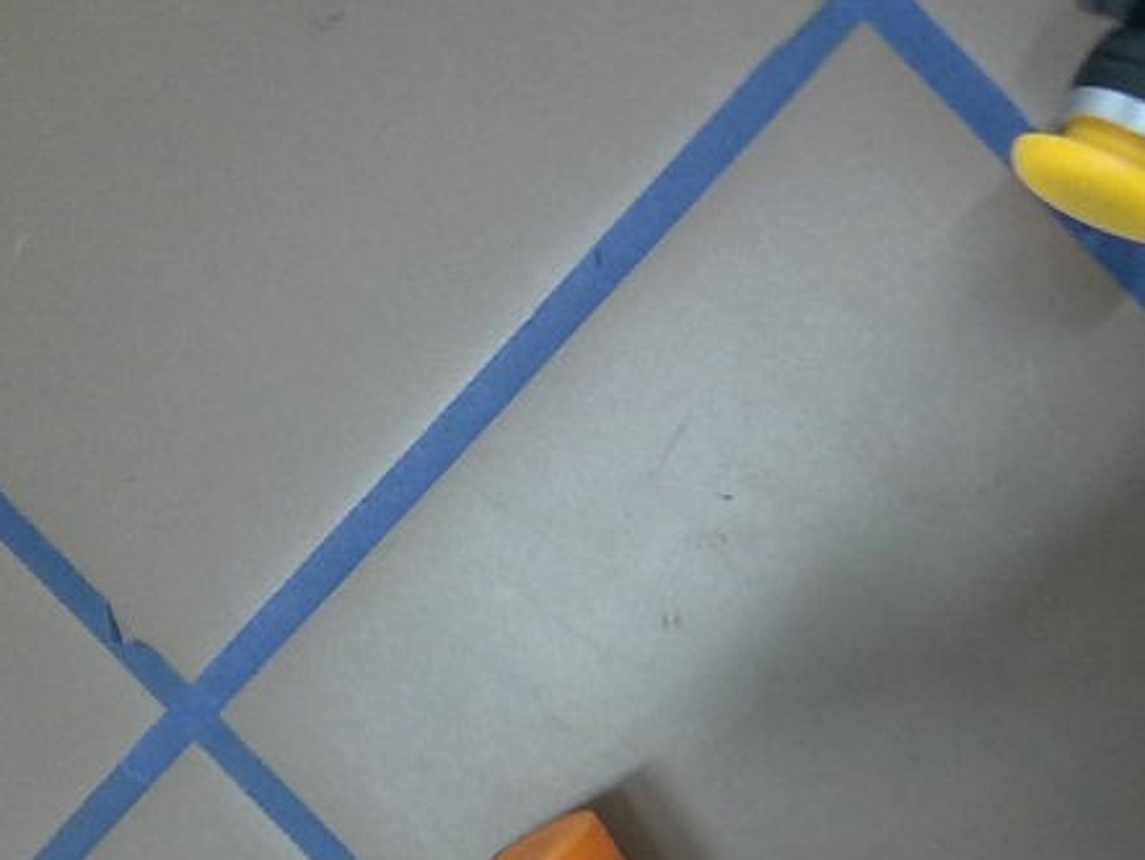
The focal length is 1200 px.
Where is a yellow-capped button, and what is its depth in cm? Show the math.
Pixel: (1097, 172)
Endpoints: (1091, 223), (1131, 133)
Apparent size = sqrt((1131 - 1091)**2 + (223 - 133)**2) = 98 px
True size ~ 1.7 cm
Depth = focal length * true size / apparent size = 1200 * 1.7 / 98 = 20.8 cm
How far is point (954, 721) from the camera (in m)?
0.275
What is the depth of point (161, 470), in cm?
29.3
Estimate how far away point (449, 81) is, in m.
0.265
